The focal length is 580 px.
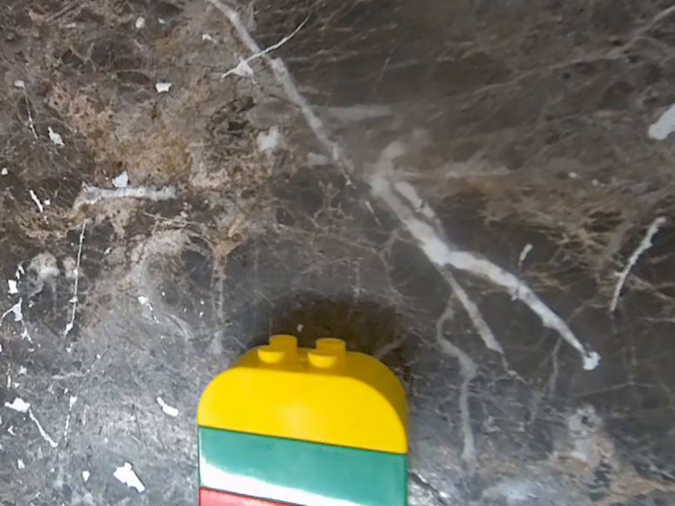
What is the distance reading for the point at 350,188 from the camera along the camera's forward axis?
20.9cm

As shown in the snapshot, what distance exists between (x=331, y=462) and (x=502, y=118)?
0.111m

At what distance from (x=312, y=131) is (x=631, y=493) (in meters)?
0.138

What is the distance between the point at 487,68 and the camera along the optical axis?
20.1cm

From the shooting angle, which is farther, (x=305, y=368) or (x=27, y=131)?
(x=27, y=131)

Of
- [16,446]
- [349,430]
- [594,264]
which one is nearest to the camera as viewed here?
[349,430]

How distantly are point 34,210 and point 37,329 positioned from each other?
0.160ft

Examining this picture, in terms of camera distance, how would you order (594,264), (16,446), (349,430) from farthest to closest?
1. (16,446)
2. (594,264)
3. (349,430)

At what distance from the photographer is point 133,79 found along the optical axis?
0.215 m

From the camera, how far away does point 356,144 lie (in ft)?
0.679

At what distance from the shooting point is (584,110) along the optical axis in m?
0.199

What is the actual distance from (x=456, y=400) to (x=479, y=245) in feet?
0.155

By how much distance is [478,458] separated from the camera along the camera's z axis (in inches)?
8.30

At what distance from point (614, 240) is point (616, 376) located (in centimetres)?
3.7

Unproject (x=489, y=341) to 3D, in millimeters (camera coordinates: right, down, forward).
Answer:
(44, 25, 207)

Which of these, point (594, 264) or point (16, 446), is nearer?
point (594, 264)

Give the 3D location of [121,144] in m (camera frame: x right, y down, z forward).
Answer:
(-0.085, -0.040, 0.217)

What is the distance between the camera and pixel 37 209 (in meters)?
0.224

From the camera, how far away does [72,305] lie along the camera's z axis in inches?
8.88

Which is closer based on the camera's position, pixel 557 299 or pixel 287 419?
pixel 287 419

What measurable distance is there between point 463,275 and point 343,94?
6.7 centimetres

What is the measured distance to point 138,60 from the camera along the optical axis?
21.4 centimetres

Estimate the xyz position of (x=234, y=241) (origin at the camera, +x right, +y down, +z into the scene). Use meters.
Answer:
(-0.039, -0.004, 0.215)
